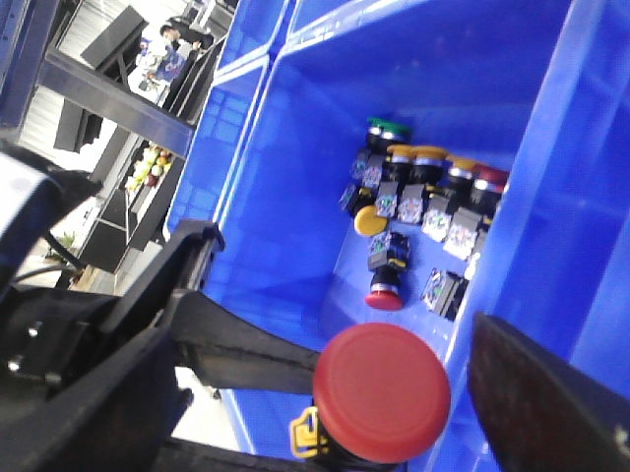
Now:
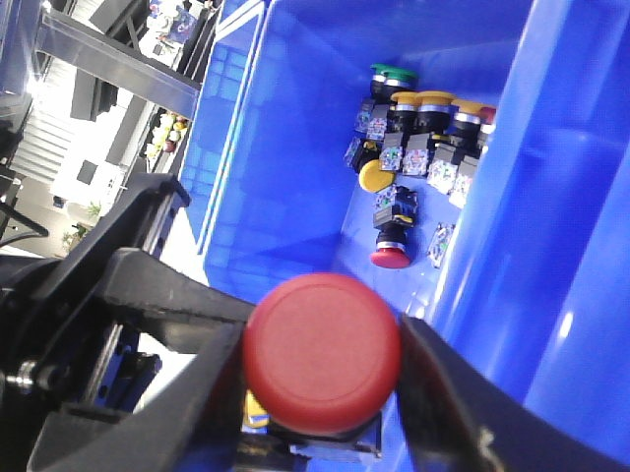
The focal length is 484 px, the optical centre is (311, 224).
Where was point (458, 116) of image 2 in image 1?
[452, 171]
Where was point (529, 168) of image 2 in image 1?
[535, 228]
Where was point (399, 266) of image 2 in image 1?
[392, 309]
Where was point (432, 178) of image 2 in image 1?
[426, 226]
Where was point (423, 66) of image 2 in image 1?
[416, 122]
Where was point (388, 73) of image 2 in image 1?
[383, 127]
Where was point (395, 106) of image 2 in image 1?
[390, 158]
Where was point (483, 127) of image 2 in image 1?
[477, 182]
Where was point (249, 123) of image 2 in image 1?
[250, 166]
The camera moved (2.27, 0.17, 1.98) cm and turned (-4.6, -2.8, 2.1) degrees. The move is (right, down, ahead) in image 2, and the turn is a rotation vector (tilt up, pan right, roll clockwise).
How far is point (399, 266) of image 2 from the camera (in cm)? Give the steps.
Same point in image 1: (392, 309)
Lens distortion: small
Without the rotation = (392, 309) rotated by (4.6, 2.8, -2.1) degrees = (418, 267)
Parallax in x = 418 - 399 = 19 px
Pixels from centre = 418 - 311 = 107 px
Depth = (focal length * move right - pixels from centre * move ahead) / parallax = (484 * 2.27 - 107 * 1.98) / 19 = (1098.68 - 211.86) / 19 = 886.82 / 19 = 46.7 cm
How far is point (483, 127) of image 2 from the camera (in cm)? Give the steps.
Same point in image 1: (477, 182)
Lens distortion: small
Without the rotation = (477, 182) rotated by (4.6, 2.8, -2.1) degrees = (503, 135)
Parallax in x = 503 - 483 = 20 px
Pixels from centre = 503 - 311 = 192 px
Depth = (focal length * move right - pixels from centre * move ahead) / parallax = (484 * 2.27 - 192 * 1.98) / 20 = (1098.68 - 380.16) / 20 = 718.52 / 20 = 35.9 cm
